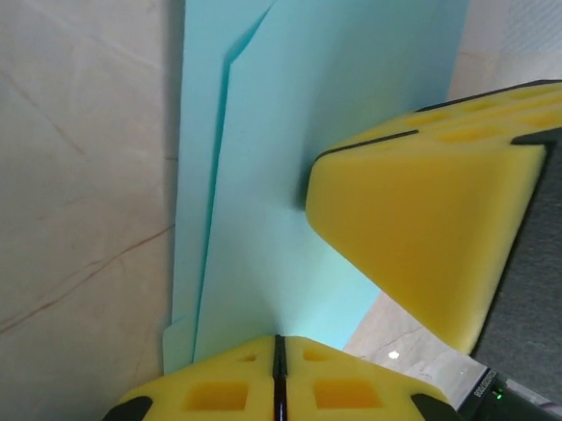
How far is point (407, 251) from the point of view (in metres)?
0.062

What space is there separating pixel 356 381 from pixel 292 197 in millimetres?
38

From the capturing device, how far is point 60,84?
0.144 ft

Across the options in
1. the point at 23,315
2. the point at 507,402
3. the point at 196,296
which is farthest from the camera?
the point at 507,402

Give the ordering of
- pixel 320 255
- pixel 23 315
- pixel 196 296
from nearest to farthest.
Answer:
pixel 23 315, pixel 196 296, pixel 320 255

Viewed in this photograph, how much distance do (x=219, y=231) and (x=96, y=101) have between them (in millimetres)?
30

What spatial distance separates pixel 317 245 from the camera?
0.093 m

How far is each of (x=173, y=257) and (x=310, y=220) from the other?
29 mm

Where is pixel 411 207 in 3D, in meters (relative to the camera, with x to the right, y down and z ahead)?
(0.021, 0.000, 0.060)

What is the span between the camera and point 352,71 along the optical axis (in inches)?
3.21

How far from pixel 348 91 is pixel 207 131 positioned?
3.7 cm

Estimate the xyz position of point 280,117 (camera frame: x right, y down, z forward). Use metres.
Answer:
(0.000, -0.017, 0.071)

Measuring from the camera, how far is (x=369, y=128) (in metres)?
0.093

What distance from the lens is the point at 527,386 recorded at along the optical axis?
0.191ft

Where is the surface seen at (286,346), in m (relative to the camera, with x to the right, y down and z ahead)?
(0.001, 0.029, 0.081)

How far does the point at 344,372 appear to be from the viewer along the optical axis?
70 millimetres

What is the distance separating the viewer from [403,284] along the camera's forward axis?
6.4cm

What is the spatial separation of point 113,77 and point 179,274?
34 millimetres

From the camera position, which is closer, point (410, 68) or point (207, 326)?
point (207, 326)

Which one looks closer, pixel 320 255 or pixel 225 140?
pixel 225 140

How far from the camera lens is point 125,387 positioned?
2.59 inches

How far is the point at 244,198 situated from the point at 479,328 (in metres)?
0.045

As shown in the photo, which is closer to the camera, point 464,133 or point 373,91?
point 464,133
